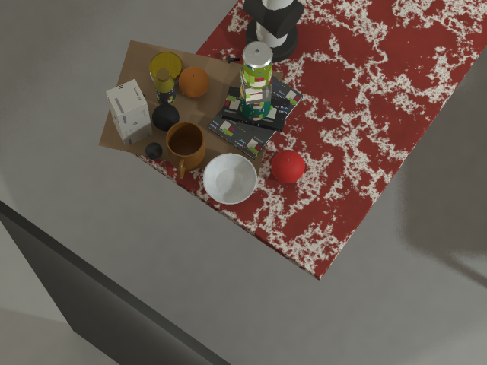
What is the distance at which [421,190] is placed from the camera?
11.672 ft

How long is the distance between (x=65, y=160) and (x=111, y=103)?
1.075 metres

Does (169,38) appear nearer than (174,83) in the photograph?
No

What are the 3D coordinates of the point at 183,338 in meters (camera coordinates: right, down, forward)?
(-0.116, 0.303, 2.164)

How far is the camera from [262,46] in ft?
8.044

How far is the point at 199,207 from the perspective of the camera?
11.595 ft

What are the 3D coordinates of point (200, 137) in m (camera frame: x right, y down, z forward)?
(-0.103, -0.109, 2.675)

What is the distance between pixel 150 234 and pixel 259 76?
1.147m

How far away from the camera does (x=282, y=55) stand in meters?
2.773

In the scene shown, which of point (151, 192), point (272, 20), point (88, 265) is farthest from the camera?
point (151, 192)

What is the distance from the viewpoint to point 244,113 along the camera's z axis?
2.693 metres

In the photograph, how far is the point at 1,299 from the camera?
3431mm

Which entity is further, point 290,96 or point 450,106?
point 450,106

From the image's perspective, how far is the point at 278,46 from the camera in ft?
9.116

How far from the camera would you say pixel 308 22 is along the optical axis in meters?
2.841

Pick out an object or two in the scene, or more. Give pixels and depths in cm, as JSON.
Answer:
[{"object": "ball", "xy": [165, 116], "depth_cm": 268.1}, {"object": "bottle", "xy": [164, 87], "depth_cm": 266.1}]

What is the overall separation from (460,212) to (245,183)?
1.093m

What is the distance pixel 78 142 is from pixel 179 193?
372 millimetres
